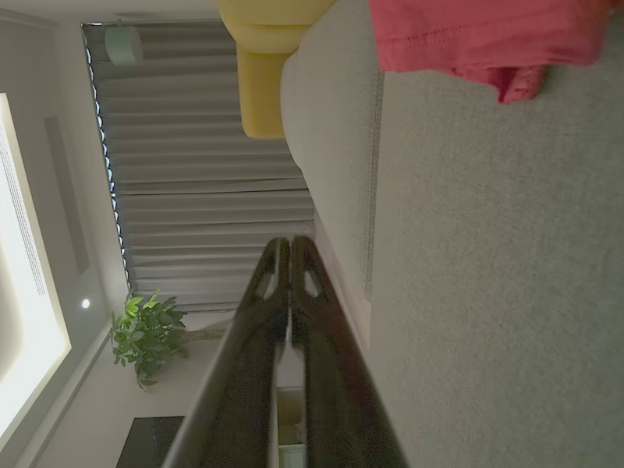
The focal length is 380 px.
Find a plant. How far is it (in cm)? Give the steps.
Location: (149, 328)
Edge pixels: (112, 346), (182, 335)
Size in pixels = √((182 - 112)² + (346 - 335)²) = 71 px
True size ≈ 60.2 cm
Distance = focal length × true size / size in pixels = 380 × 60.2 / 71 = 322.2 cm
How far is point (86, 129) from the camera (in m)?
3.545
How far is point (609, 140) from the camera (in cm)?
12.3
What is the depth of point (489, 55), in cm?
14.8
